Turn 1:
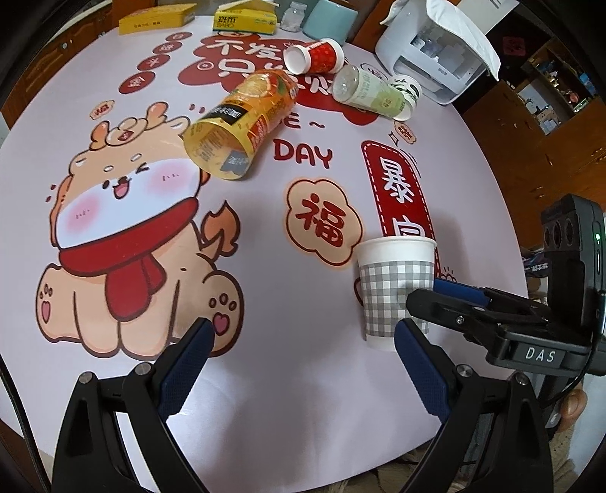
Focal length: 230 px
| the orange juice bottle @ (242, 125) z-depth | 151 millimeters |
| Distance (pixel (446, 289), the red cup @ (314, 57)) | 355 millimeters |
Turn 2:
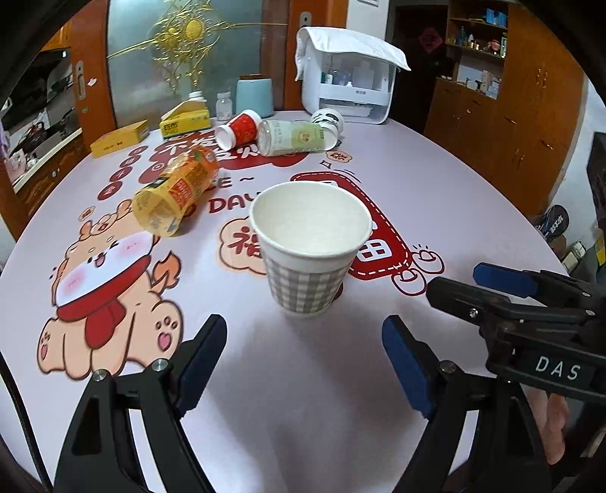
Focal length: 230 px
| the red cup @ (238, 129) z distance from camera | 372 millimeters |
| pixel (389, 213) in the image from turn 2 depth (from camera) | 289 millimeters |
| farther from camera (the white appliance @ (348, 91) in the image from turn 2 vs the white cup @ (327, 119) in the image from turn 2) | The white appliance |
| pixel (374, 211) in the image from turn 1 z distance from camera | 246 millimeters |
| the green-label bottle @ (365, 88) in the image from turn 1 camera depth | 250 millimeters |
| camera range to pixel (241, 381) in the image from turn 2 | 142 millimeters |
